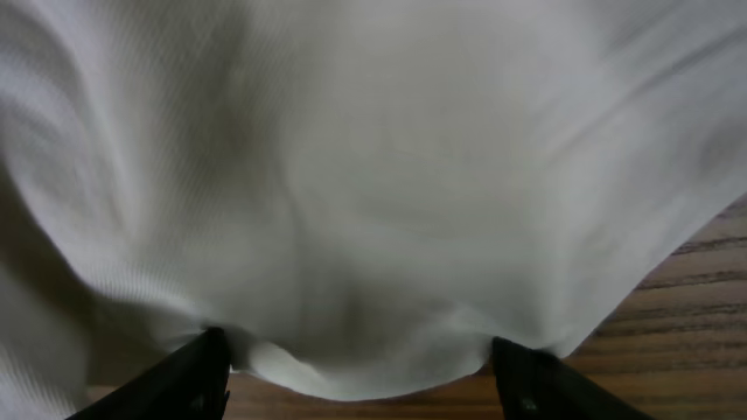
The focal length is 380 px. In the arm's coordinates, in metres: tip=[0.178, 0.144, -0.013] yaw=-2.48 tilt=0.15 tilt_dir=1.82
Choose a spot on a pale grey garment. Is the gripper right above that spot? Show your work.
Pale grey garment: pixel (377, 181)
Going straight down, the gripper lands at: (369, 347)
Error right in the picture ≈ 0.002 m
Error up in the picture ≈ 0.049 m
Picture right, in the arm's axes = (cos(yaw), sin(yaw)) = (cos(-2.48), sin(-2.48)) = (-0.789, -0.614)
Picture up, in the arm's axes = (-sin(yaw), cos(yaw)) = (0.614, -0.789)
Move = error right * picture right + error up * picture up = 0.002 * (-0.789, -0.614) + 0.049 * (0.614, -0.789) = (0.029, -0.040) m
Target = tip + move = (0.178, 0.144) + (0.029, -0.040) = (0.207, 0.104) m
Distance to move = sqrt(0.029^2 + (-0.040)^2) = 0.049 m
Lined up (within 0.02 m)? 0.049 >= 0.02, so no
